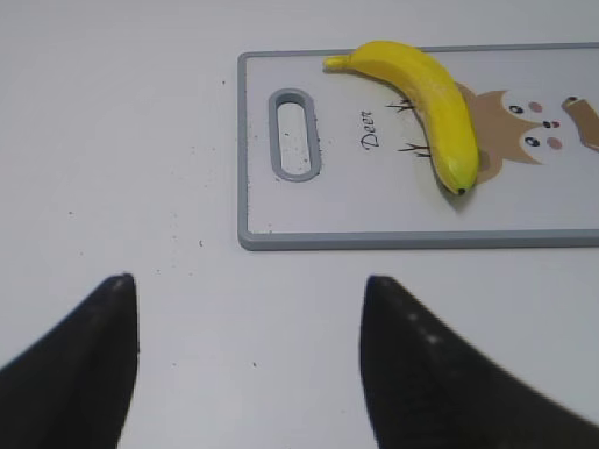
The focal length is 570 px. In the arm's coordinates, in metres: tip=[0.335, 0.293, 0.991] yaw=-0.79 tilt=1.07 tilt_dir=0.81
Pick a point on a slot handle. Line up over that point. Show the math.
Slot handle: at (290, 132)
Spot straight below the gripper: below the image
Offset right in the image ~ 0.030 m
Offset up in the image ~ 0.289 m
Image right, in the arm's axes = (cos(yaw), sin(yaw)) = (cos(-0.79), sin(-0.79)) = (0.704, -0.710)
Image up, in the arm's axes = (-sin(yaw), cos(yaw)) = (0.710, 0.704)
Move = offset right * image right + offset up * image up = 0.030 * (0.704, -0.710) + 0.289 * (0.710, 0.704) = (0.226, 0.182) m
New position = tip + move = (0.335, 0.293) + (0.226, 0.182) = (0.561, 0.475) m
Length of the move = sqrt(0.226**2 + 0.182**2) = 0.290 m
Lined up before the move (within 0.02 m)? 0.290 >= 0.02, so no
